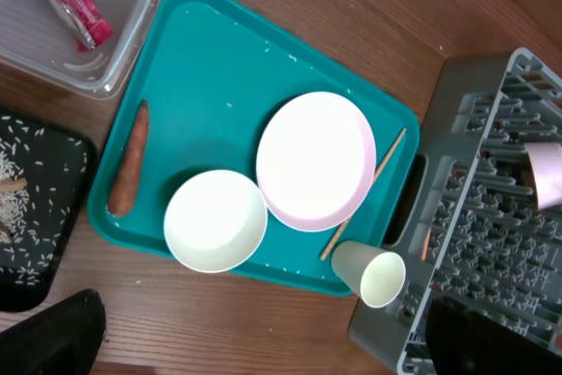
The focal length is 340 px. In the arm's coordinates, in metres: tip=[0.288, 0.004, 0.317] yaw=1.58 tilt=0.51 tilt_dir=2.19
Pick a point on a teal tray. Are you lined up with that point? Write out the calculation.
Teal tray: pixel (225, 67)
Where the gripper would land: (148, 173)
Gap right in the image ≈ 0.092 m
Gap up in the image ≈ 0.122 m
Image right, in the arm's axes = (cos(yaw), sin(yaw)) = (cos(1.58), sin(1.58)) = (-0.009, 1.000)
Image up, in the arm's axes = (-sin(yaw), cos(yaw)) = (-1.000, -0.009)
Move = gap right × image right + gap up × image up = 0.092 × (-0.009, 1.000) + 0.122 × (-1.000, -0.009) = (-0.123, 0.091) m
Goal = tip + move = (0.288, 0.004) + (-0.123, 0.091) = (0.165, 0.095) m
Distance to move = √((-0.123)² + 0.091²) = 0.153 m
Lined up (within 0.02 m)? 0.153 ≥ 0.02, so no
